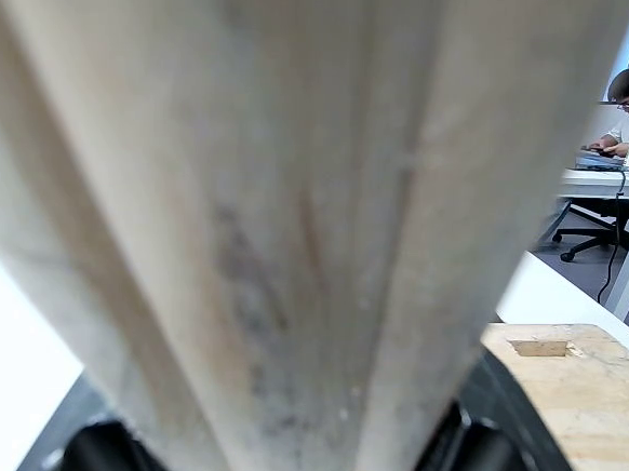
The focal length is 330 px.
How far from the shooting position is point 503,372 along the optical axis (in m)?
0.058

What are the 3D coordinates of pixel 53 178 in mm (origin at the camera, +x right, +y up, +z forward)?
(-30, 6, 37)

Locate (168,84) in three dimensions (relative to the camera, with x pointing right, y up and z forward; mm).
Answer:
(-15, 15, 34)

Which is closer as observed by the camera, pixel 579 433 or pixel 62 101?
pixel 62 101

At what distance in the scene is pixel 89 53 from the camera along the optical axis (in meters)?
0.033

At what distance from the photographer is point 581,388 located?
0.534ft

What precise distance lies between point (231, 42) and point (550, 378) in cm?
21.2

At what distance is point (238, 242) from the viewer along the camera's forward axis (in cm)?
4.0

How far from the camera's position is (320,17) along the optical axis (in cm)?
3.3

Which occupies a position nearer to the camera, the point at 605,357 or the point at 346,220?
the point at 346,220

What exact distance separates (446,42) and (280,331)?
3.9 cm

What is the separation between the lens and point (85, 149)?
37 mm

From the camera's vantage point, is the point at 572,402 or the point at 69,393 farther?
the point at 572,402

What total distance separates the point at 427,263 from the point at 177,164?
0.106 ft

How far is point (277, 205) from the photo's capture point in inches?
1.51

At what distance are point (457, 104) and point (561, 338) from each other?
0.214m

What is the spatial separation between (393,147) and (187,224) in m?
0.026

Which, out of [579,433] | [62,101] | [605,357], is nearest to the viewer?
[62,101]

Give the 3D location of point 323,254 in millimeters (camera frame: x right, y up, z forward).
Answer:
(1, -2, 41)

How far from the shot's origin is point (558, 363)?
0.180 m

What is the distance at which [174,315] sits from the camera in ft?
0.145

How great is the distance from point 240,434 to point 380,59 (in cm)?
5.8

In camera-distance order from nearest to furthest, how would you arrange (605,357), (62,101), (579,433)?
(62,101)
(579,433)
(605,357)
